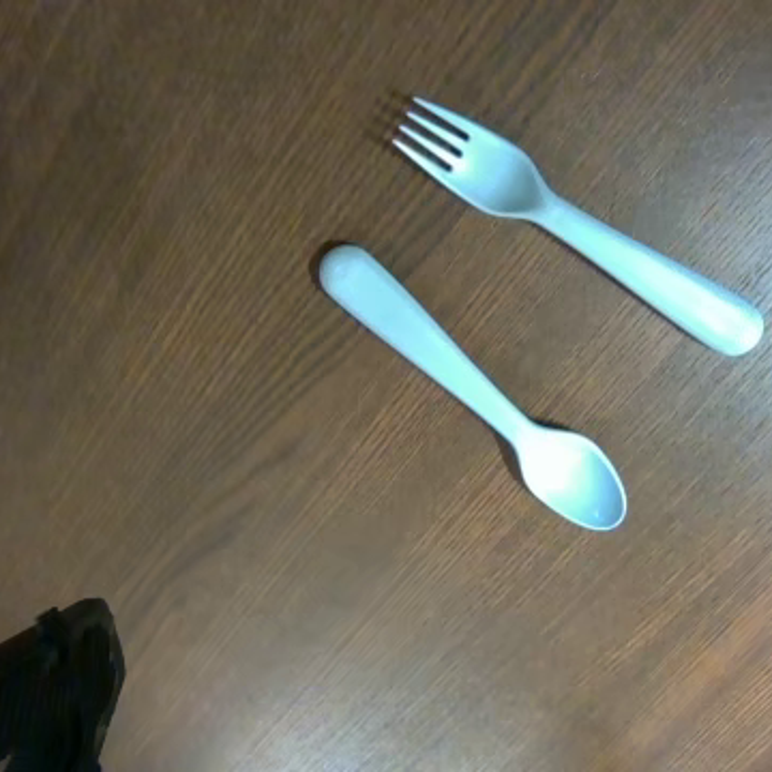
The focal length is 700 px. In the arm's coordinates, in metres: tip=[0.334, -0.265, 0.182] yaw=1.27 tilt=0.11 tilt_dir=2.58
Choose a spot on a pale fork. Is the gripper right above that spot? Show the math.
Pale fork: at (477, 161)
Going straight down, the gripper lands at: (444, 317)
Error right in the picture ≈ 0.011 m
Error up in the picture ≈ 0.059 m
Picture right, in the arm's axes = (cos(yaw), sin(yaw)) = (cos(1.27), sin(1.27)) = (0.296, 0.955)
Picture up, in the arm's axes = (-sin(yaw), cos(yaw)) = (-0.955, 0.296)
Move = error right × picture right + error up × picture up = 0.011 × (0.296, 0.955) + 0.059 × (-0.955, 0.296) = (-0.053, 0.028) m
Target = tip + move = (0.334, -0.265) + (-0.053, 0.028) = (0.281, -0.237) m
Distance to move = √((-0.053)² + 0.028²) = 0.060 m
Lined up (within 0.02 m)? 0.060 ≥ 0.02, so no
